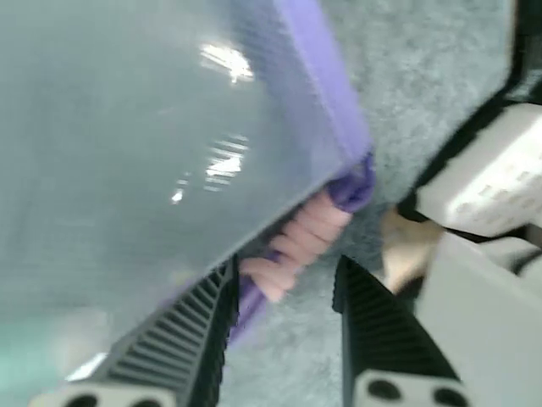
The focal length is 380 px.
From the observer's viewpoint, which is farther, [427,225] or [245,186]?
[427,225]

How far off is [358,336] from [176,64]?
86 millimetres

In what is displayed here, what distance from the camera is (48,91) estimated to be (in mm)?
98

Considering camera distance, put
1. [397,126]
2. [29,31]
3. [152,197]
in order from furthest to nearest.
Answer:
[397,126] > [152,197] > [29,31]

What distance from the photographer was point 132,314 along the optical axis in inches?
5.28

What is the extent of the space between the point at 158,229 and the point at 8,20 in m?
0.067

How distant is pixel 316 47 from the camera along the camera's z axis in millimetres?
116

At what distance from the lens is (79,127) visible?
104mm

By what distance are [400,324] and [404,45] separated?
91 mm

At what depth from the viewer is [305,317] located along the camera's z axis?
0.163m

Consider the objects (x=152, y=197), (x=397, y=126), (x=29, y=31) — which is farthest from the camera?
(x=397, y=126)

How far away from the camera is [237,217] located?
5.24 inches

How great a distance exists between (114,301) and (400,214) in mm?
111

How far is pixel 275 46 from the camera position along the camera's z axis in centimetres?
11.4

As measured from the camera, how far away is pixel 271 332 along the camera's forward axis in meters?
0.159

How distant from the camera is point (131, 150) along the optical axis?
4.39 inches

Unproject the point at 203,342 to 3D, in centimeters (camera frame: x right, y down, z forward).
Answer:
(-1.5, 3.2, 8.9)

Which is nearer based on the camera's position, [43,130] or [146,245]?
[43,130]

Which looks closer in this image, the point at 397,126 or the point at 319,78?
the point at 319,78

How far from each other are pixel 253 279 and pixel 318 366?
0.074 meters

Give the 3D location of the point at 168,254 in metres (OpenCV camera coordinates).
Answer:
(-0.034, 0.017, 0.129)

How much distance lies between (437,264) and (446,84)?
6.8cm

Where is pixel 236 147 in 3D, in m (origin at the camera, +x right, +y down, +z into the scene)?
(-0.011, -0.018, 0.123)
